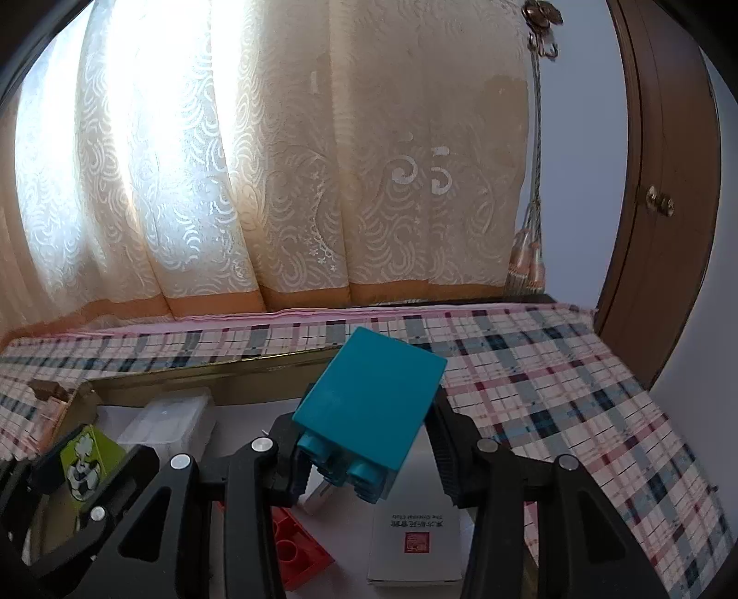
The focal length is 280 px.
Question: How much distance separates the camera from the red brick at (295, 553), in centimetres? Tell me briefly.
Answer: Measured from the camera, the red brick at (295, 553) is 9.5 cm away.

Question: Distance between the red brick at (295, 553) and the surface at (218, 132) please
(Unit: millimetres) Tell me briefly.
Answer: The 3D distance between the red brick at (295, 553) and the surface at (218, 132) comes to 334 mm.

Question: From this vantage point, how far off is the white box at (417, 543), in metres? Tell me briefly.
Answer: The camera is separated from the white box at (417, 543) by 0.096 m.

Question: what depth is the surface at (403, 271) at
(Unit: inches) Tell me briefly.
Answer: The surface at (403, 271) has a depth from the camera of 12.7 in.

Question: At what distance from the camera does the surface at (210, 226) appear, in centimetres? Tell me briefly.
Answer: The surface at (210, 226) sits 25.2 cm from the camera.

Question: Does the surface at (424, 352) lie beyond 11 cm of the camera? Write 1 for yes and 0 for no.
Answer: 0

